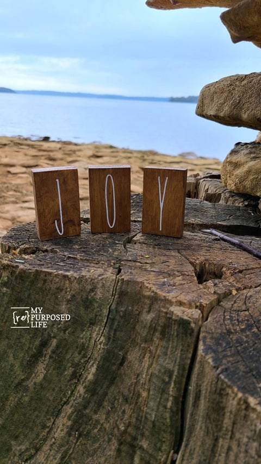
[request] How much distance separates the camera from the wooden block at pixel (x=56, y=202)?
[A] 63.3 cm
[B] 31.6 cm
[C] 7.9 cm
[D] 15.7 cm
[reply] [A] 63.3 cm
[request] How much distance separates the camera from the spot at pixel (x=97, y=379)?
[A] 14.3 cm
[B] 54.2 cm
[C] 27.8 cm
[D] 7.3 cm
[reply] [B] 54.2 cm
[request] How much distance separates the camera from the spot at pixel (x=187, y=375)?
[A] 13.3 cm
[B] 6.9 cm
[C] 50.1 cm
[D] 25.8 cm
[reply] [C] 50.1 cm
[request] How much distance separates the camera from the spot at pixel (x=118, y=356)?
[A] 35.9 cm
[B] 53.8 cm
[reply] [B] 53.8 cm
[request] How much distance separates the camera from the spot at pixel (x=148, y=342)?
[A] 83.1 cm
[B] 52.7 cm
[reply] [B] 52.7 cm
